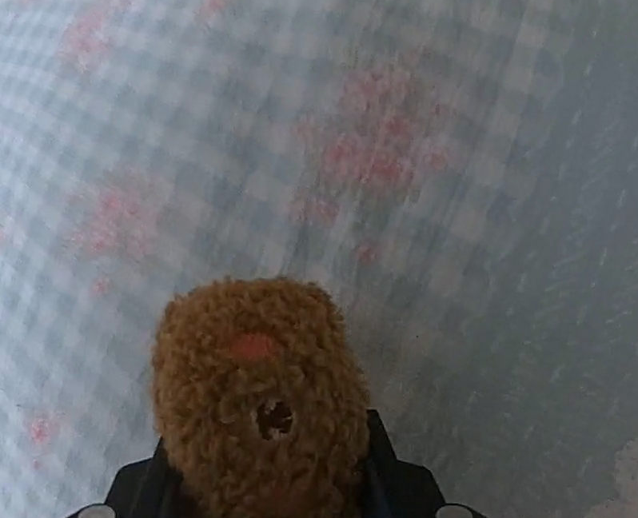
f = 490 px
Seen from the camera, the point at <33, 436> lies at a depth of 17.7 centimetres.
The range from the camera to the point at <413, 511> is 7.7 centimetres.
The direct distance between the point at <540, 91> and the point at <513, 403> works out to 9.1 centimetres.
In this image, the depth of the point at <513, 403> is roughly 12.2 centimetres.
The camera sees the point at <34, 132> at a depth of 20.6 centimetres.
